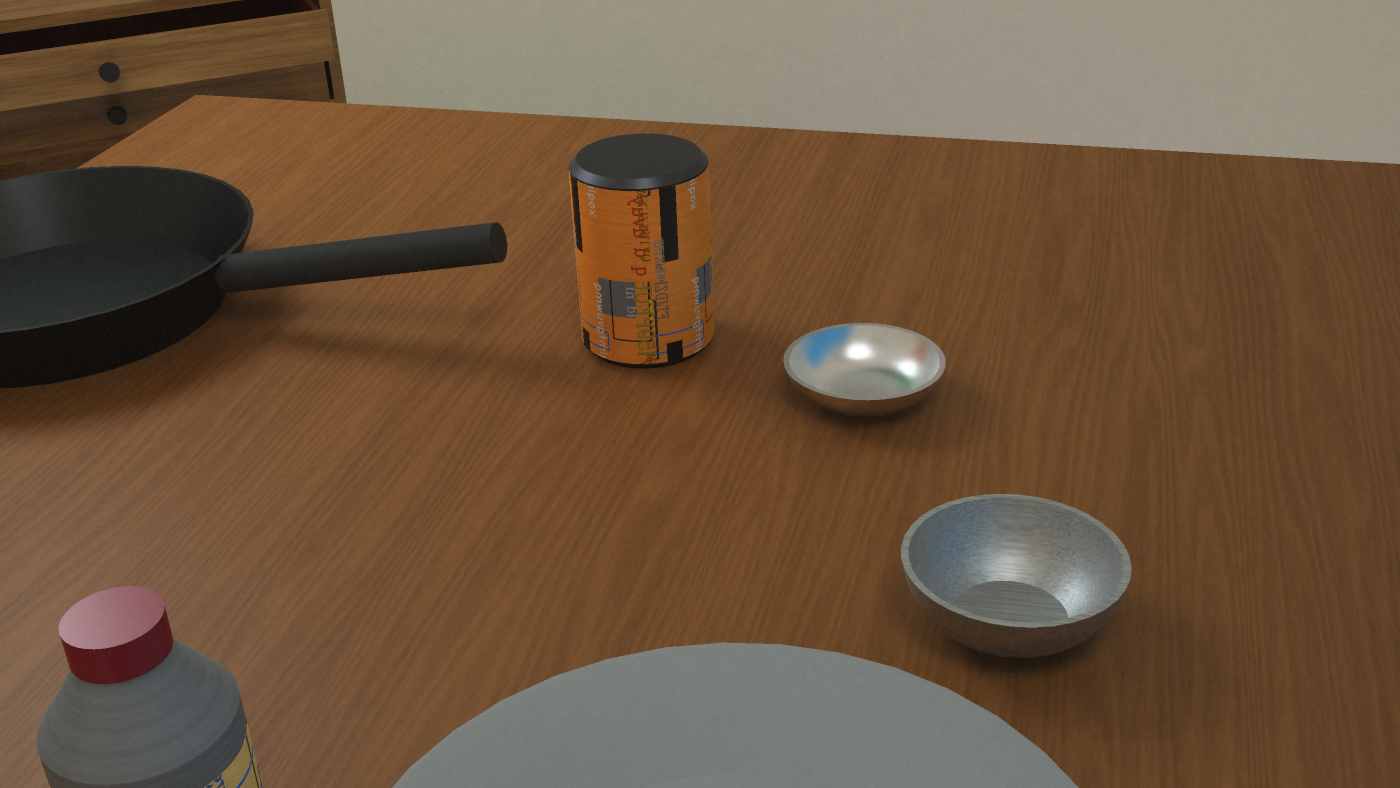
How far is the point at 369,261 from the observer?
2.759ft

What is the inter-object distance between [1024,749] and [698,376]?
1.097ft

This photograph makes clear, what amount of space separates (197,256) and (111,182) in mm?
87

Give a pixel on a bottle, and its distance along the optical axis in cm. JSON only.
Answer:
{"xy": [141, 704], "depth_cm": 45.1}

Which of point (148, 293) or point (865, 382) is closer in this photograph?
point (865, 382)

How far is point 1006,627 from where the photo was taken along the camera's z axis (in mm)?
580

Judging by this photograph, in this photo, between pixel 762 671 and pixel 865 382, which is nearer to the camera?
pixel 762 671

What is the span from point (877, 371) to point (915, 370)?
0.84 inches

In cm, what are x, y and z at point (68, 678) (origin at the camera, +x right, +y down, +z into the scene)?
(-18.9, 8.5, 45.9)

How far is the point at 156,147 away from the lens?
1163mm

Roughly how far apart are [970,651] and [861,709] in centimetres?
7.1

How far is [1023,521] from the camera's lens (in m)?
0.656

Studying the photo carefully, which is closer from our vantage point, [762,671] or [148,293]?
[762,671]

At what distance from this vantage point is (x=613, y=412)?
31.30 inches

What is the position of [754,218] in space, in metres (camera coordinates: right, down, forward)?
(0.036, -0.115, 1.008)

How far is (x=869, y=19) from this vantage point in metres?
3.707

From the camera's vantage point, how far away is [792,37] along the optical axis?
3602 mm

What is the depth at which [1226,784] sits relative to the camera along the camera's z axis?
1.808 feet

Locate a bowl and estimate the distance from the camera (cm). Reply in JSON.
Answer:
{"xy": [1015, 573], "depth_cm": 65.4}
